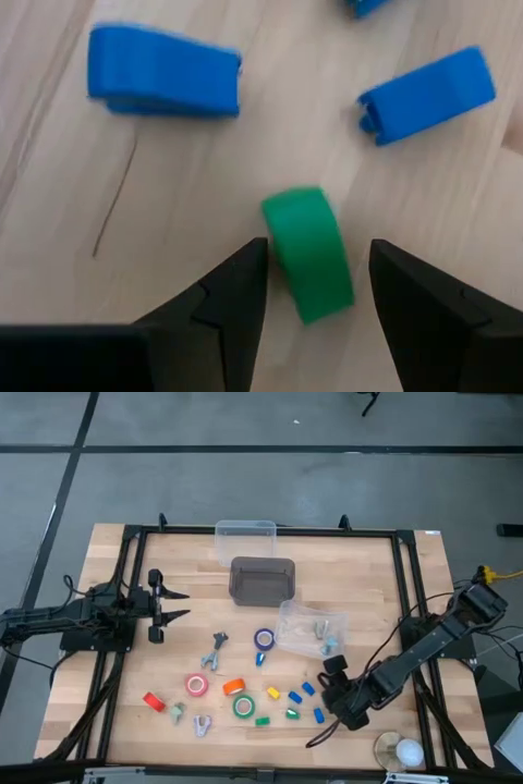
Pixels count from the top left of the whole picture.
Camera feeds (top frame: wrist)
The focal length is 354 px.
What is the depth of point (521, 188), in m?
0.127
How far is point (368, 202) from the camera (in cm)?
11.8
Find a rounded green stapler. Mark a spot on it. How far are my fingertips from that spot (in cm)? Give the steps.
Where the fingertips would meet: pixel (325, 256), depth ~ 10.9 cm
Rounded green stapler: pixel (308, 253), depth ~ 9.6 cm
Forward = object depth - fingertip depth = 9.6 - 10.9 = -1.3 cm
Right of the fingertips ~ -0.6 cm
Down from the fingertips ~ -0.3 cm
Straight-line distance = sqrt(forward**2 + right**2 + down**2) = sqrt((-1.3)**2 + (-0.6)**2 + (-0.3)**2) = 1.5 cm
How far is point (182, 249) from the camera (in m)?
0.108
